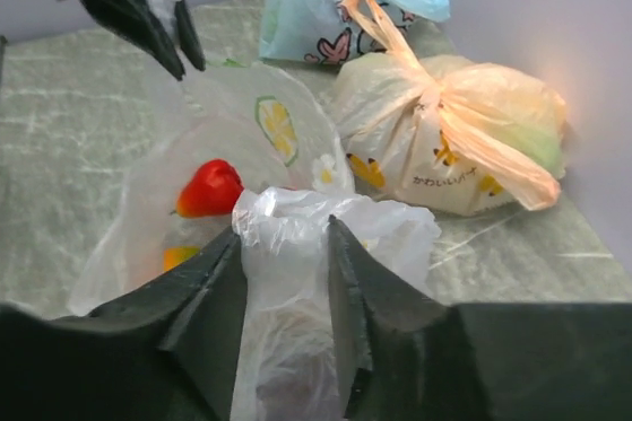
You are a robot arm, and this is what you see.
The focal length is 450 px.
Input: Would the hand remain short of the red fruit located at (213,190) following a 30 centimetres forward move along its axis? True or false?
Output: False
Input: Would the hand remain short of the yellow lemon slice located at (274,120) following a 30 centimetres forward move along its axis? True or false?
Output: False
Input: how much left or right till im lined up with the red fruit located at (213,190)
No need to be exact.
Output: 9 centimetres to the left
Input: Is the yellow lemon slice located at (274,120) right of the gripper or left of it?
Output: Left
